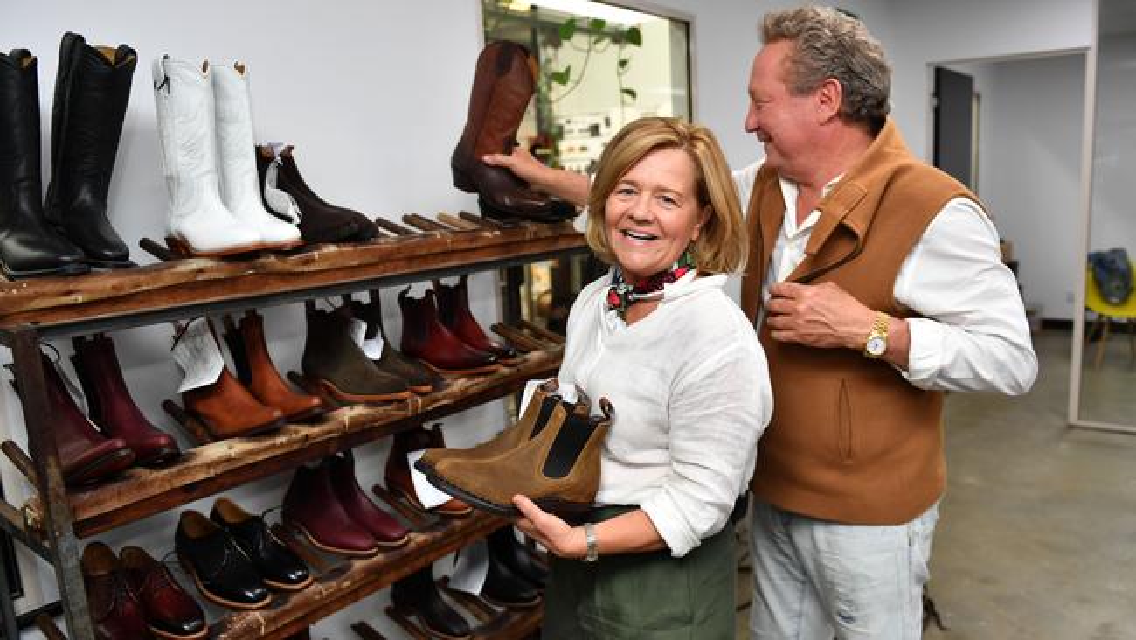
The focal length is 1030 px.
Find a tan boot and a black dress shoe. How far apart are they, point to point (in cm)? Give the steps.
Tan boot: at (535, 467), depth: about 141.8 cm
Black dress shoe: at (261, 548), depth: about 179.1 cm
Gap across the image: about 52.3 cm
Depth gap = 179.1 - 141.8 = 37.3 cm
Distance = sqrt(gap across the image^2 + depth gap^2) = sqrt(52.3^2 + 37.3^2) = 64.2 cm
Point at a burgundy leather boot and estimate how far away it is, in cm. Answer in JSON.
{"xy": [498, 133], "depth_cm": 205.0}
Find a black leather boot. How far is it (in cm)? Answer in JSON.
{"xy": [88, 146], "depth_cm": 154.1}
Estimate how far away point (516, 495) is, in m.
1.41
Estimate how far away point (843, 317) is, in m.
1.54
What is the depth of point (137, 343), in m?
1.84
